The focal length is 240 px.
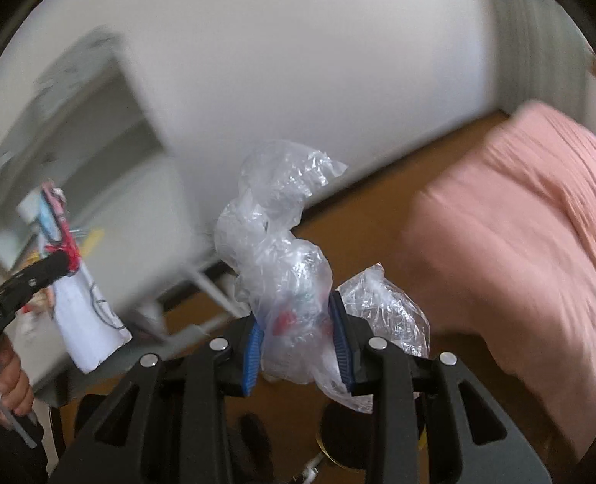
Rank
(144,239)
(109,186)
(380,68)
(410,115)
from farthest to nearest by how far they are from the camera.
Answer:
(410,115), (380,68), (109,186), (144,239)

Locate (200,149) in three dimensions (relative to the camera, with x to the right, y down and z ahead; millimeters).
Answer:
(-322, -306, 685)

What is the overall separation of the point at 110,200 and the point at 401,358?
0.59 metres

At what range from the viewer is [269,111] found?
2.348 feet

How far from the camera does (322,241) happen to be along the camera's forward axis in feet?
3.43

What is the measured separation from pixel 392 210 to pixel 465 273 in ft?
2.43

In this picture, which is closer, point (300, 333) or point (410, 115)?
point (300, 333)

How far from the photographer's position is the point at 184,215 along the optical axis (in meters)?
0.25

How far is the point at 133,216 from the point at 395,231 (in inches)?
37.95

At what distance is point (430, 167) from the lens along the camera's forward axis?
115.2 cm

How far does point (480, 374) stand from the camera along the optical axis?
50.7cm

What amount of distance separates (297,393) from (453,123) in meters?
1.80

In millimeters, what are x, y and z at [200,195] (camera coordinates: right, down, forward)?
(-354, -171, 794)

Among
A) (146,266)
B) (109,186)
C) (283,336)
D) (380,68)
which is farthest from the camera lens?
(380,68)

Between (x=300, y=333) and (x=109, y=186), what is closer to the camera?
(x=300, y=333)

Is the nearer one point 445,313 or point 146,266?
point 146,266

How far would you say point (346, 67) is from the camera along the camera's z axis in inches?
27.97

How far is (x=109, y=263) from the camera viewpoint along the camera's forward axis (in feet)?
0.81

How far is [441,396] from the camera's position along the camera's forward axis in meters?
0.05

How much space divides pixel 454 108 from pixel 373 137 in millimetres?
789

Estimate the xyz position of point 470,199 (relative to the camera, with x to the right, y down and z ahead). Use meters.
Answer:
(0.404, -0.100, 0.437)

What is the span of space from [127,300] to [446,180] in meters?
0.67

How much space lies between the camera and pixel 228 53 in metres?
0.52
